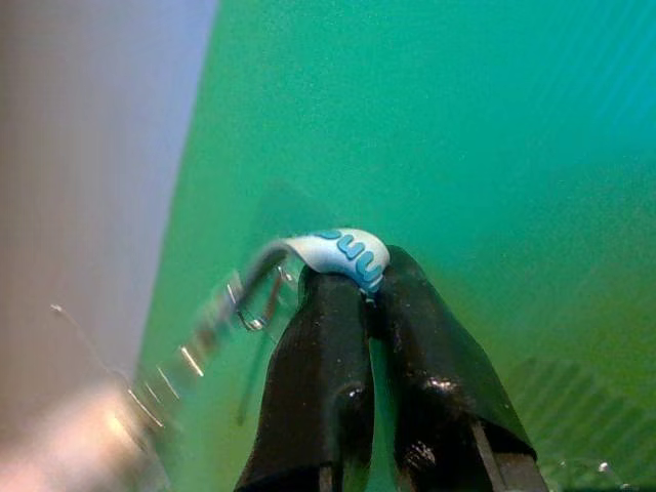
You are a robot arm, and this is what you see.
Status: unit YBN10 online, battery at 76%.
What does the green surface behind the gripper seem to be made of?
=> Smooth plastic or similar
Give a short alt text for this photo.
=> Black gripper holding a white-and-blue strip
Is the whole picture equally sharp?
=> No, the lower left is quite blurry, while the area near the gripper tips is clearer.
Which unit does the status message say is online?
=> YBN10
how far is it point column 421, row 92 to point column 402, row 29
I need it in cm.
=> 1.7cm.
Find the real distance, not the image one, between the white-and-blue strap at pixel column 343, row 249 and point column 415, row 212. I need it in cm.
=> 3.0cm.
